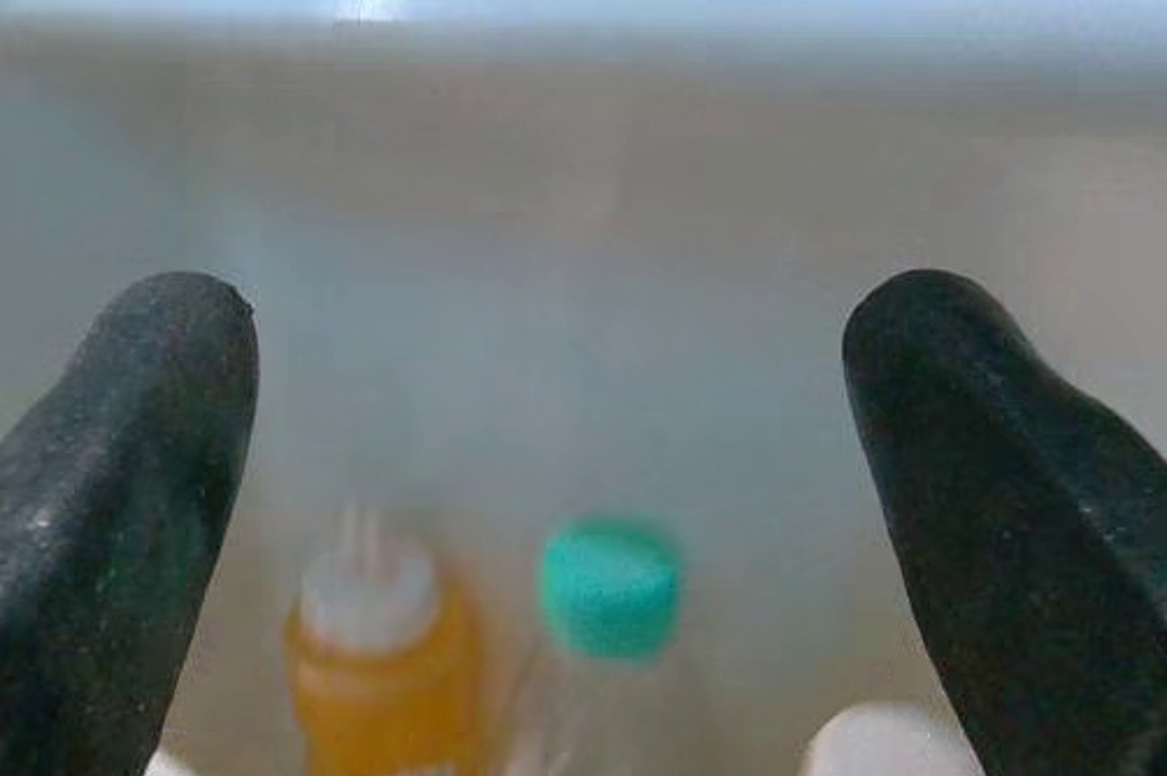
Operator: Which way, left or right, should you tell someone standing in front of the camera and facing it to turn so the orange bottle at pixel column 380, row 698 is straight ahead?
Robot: right
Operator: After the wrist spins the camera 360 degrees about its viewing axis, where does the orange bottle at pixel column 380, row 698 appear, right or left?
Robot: left
